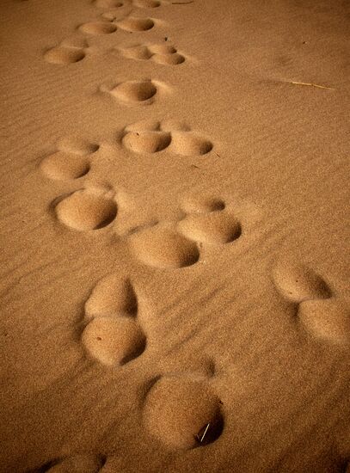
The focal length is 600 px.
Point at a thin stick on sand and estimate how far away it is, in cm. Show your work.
Position in the image: (311, 85)
Endpoints: (290, 82), (334, 89)
Size in pixels = √((334 - 290)² + (89 - 82)²) = 45 px
Real size ≈ 10.0 cm
Distance = focal length × real size / size in pixels = 600 × 10.0 / 45 = 133.3 cm
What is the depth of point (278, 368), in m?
0.841
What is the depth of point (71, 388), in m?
0.826
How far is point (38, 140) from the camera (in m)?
1.161
